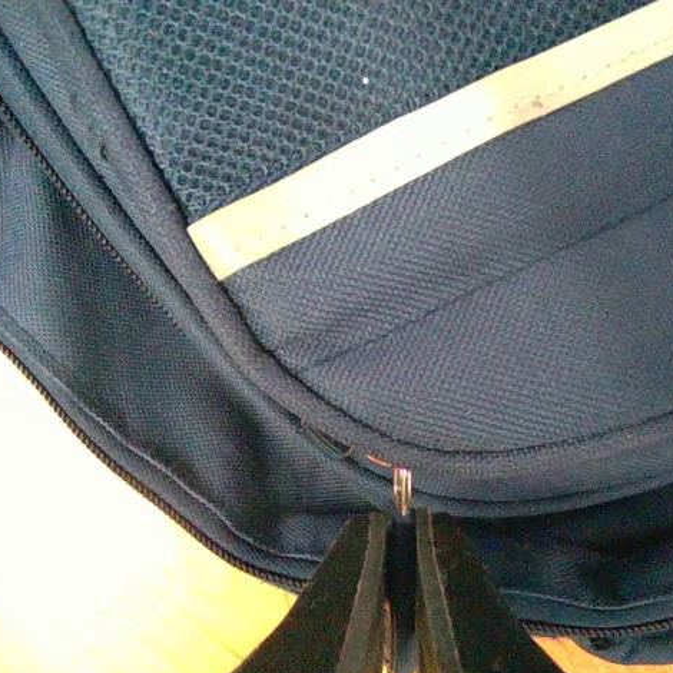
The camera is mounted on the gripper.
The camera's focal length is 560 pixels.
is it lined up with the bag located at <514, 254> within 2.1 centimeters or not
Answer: no
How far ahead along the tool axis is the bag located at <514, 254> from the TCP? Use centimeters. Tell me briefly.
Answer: Looks like 1.8 centimeters.
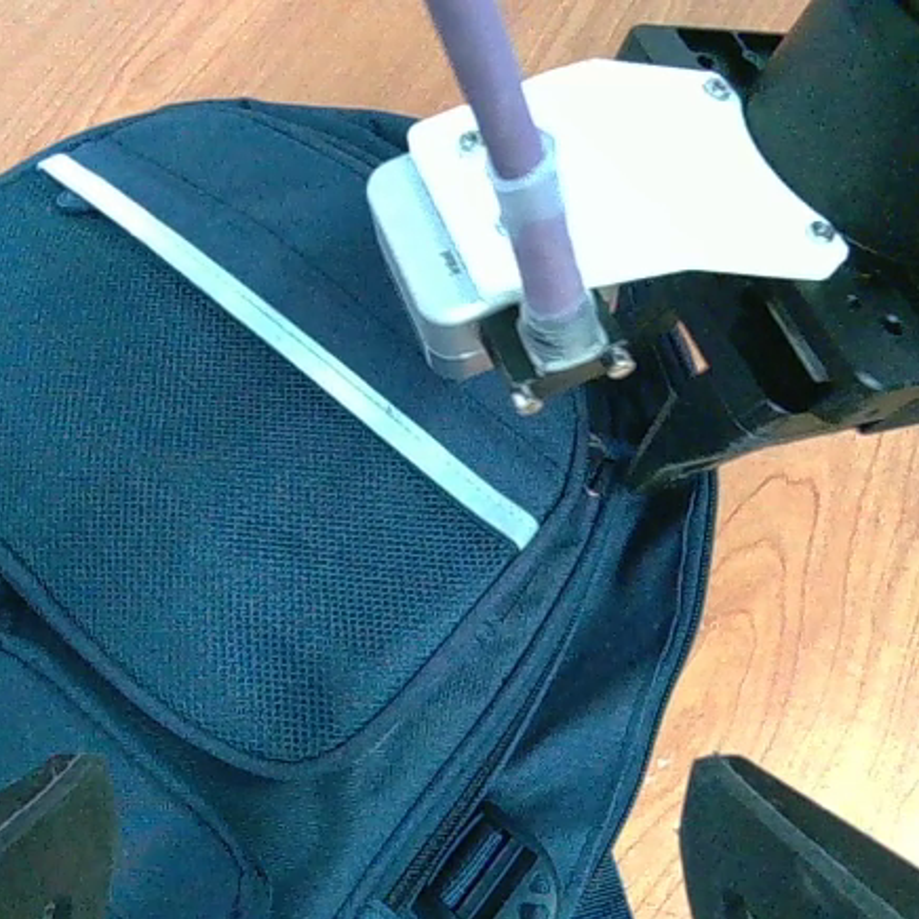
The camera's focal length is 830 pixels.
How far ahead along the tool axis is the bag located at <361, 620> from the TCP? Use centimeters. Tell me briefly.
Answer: Looks like 11.2 centimeters.
